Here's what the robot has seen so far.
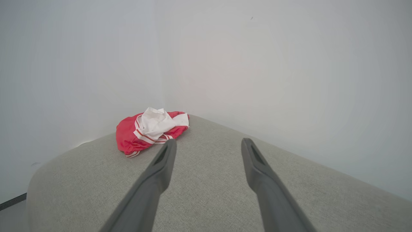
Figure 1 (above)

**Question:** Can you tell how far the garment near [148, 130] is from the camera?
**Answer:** It's roughly 40.5 cm from the lens.

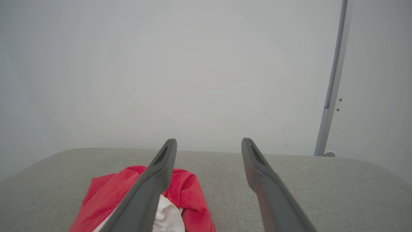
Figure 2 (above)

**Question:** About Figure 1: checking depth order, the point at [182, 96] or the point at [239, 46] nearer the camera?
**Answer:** The point at [239, 46] sits closer.

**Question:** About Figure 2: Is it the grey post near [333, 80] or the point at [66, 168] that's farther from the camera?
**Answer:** The farther one is the grey post near [333, 80].

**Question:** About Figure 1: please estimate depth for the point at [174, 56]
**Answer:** Estimated at 77.4 cm.

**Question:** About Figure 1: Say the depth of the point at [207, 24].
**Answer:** Looks like 59.6 cm.

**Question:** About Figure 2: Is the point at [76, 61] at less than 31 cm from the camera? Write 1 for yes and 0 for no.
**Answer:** 0

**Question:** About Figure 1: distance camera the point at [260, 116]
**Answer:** 58.2 cm from the camera.

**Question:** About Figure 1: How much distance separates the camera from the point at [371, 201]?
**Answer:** 27.6 cm from the camera.

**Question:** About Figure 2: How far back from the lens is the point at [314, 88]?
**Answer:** It's about 52.4 cm away.

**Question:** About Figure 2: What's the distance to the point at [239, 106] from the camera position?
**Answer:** The depth is 58.3 cm.

